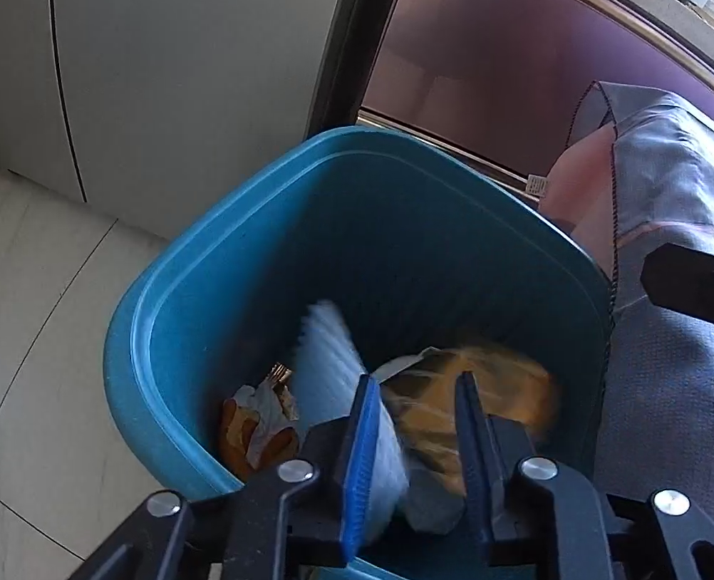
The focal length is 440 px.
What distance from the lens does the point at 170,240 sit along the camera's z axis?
2.943ft

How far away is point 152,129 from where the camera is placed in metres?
0.660

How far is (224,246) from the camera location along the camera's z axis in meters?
0.183

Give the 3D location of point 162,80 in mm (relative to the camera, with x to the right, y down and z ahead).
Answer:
(-312, -316, 578)

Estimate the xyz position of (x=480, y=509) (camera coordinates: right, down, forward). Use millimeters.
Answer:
(22, 42, 73)

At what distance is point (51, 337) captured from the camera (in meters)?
0.754

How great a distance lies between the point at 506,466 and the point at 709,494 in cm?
7.6

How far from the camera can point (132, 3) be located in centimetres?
47.5

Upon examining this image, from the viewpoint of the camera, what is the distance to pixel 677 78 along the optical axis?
423 mm

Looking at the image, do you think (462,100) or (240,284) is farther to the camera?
(462,100)

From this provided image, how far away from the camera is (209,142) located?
2.140 ft

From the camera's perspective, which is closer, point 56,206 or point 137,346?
point 137,346

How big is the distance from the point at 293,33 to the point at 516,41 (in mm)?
289

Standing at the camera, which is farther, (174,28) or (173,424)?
(174,28)

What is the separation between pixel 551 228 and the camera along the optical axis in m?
0.216

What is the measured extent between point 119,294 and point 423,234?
80.8 cm

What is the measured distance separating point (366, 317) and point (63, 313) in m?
0.800
